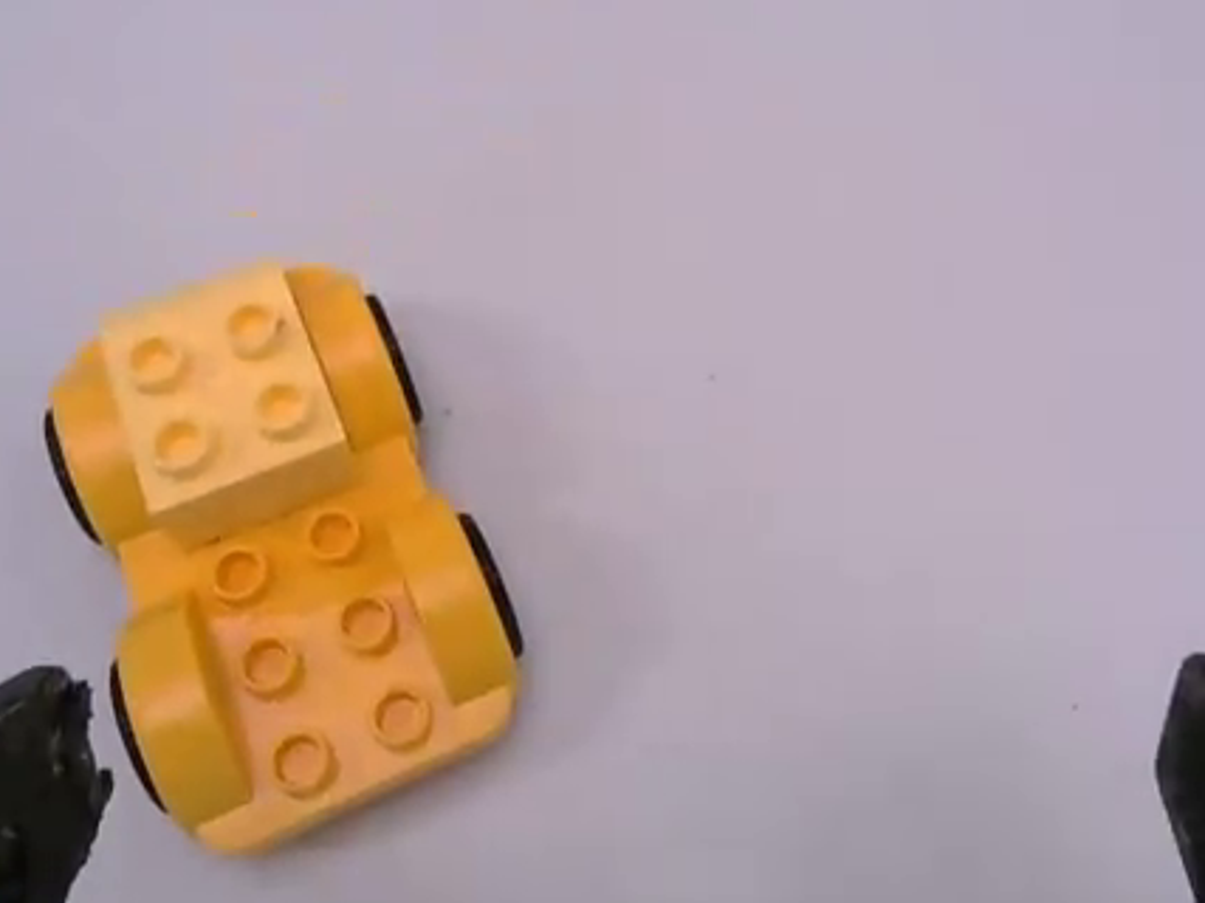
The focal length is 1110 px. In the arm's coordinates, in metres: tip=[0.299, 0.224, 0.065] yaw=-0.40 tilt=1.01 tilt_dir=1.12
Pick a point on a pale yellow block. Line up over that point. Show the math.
Pale yellow block: at (227, 402)
Spot straight below the gripper: (586, 859)
Offset right in the picture: about -0.060 m
Offset up in the picture: about 0.063 m
Picture right, in the arm's axes = (cos(yaw), sin(yaw)) = (cos(-0.40), sin(-0.40)) = (0.921, -0.389)
Picture up, in the arm's axes = (-sin(yaw), cos(yaw)) = (0.389, 0.921)
Move = offset right * picture right + offset up * picture up = -0.060 * (0.921, -0.389) + 0.063 * (0.389, 0.921) = (-0.031, 0.081) m
Target = tip + move = (0.299, 0.224) + (-0.031, 0.081) = (0.268, 0.305) m
Length of the move = sqrt((-0.031)^2 + 0.081^2) = 0.087 m
Lined up to begin with (within 0.02 m)? 0.087 >= 0.02, so no
